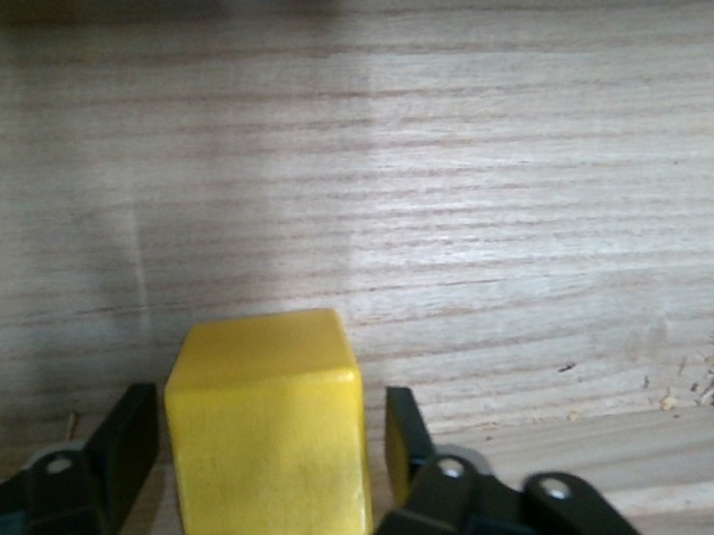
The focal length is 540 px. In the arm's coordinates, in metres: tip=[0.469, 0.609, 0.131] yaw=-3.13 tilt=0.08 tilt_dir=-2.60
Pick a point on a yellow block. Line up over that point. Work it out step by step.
Yellow block: at (265, 391)
Where the gripper would land: (274, 412)
Offset right in the image: about -0.003 m
Offset up in the image: about 0.019 m
Image right, in the arm's axes = (cos(yaw), sin(yaw)) = (cos(-3.13), sin(-3.13)) = (-1.000, -0.012)
Image up, in the arm's axes = (-sin(yaw), cos(yaw)) = (0.012, -1.000)
Move = offset right * image right + offset up * image up = -0.003 * (-1.000, -0.012) + 0.019 * (0.012, -1.000) = (0.003, -0.019) m
Target = tip + move = (0.469, 0.609) + (0.003, -0.019) = (0.472, 0.590) m
Distance to move = sqrt(0.003^2 + (-0.019)^2) = 0.019 m
Lined up to begin with (within 0.02 m)? 0.019 < 0.02, so yes
